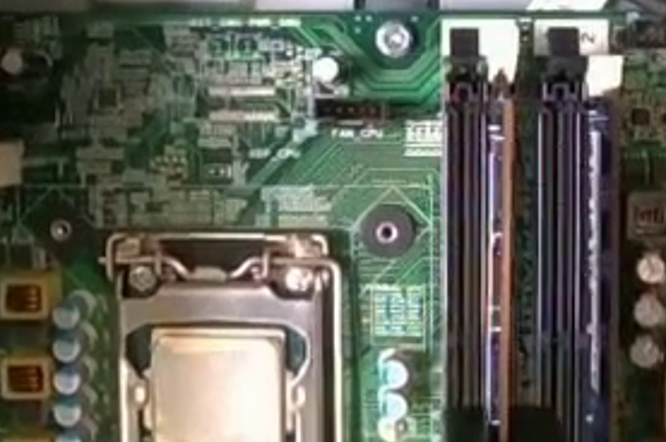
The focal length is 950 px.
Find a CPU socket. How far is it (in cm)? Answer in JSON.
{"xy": [232, 315], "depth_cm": 21.2}
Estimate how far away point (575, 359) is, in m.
0.20
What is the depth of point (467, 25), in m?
0.20
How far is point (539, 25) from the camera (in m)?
0.21
